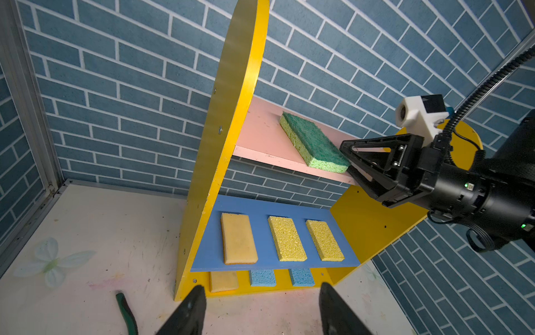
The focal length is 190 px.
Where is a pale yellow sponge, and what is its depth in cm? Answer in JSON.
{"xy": [288, 244], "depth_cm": 48.1}
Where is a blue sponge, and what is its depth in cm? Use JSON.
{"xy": [301, 277], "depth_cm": 59.3}
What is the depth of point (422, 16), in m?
0.466
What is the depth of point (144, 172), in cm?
59.5
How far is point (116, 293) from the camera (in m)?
0.405
